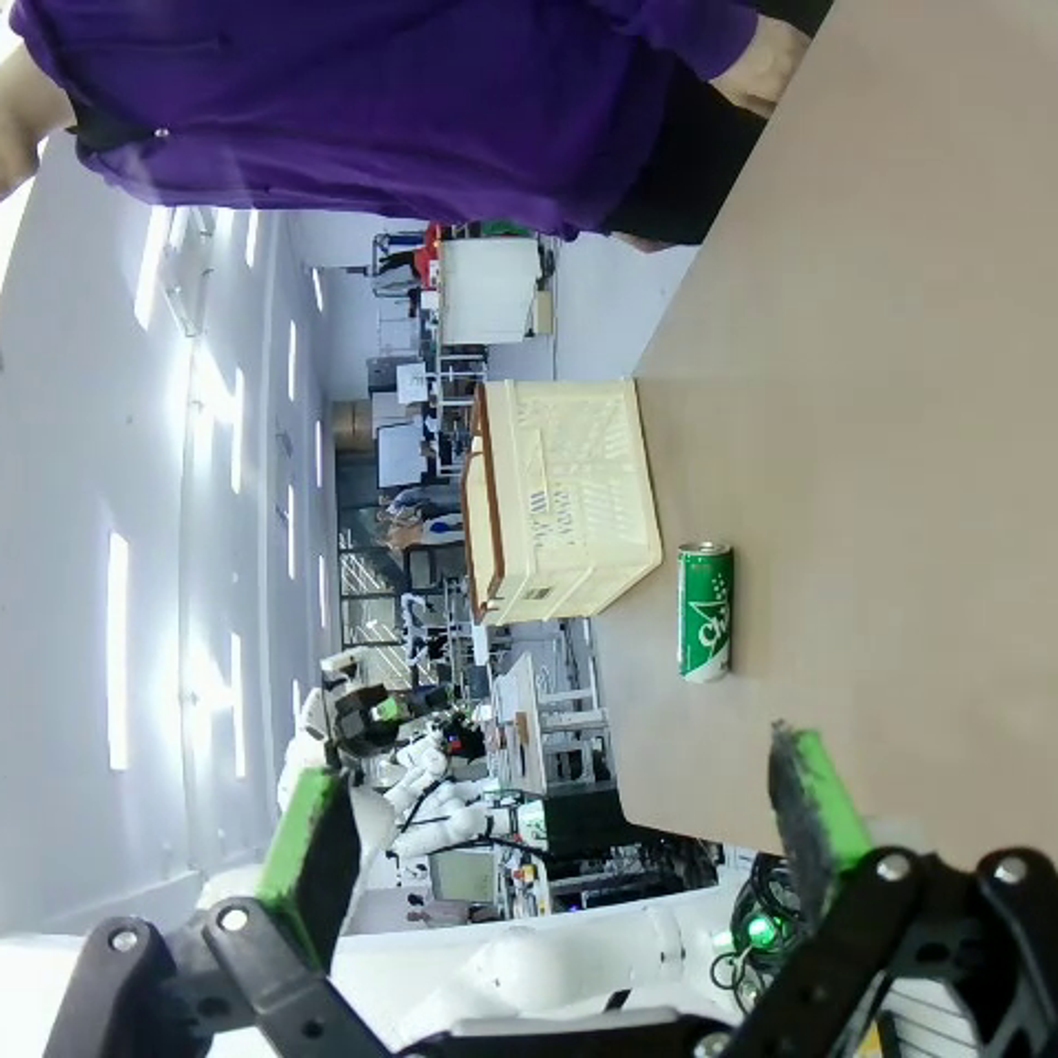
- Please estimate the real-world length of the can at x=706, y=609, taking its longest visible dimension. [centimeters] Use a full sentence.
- Tip to tip, the can at x=706, y=609 measures about 14.1 centimetres.
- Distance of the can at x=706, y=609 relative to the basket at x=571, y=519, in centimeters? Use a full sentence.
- The basket at x=571, y=519 and the can at x=706, y=609 sit about 24.3 centimetres from each other.
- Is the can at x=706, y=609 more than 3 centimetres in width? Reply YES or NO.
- YES
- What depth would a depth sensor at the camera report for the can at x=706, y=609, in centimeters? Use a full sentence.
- The range from the camera to the can at x=706, y=609 is 77.2 centimetres.
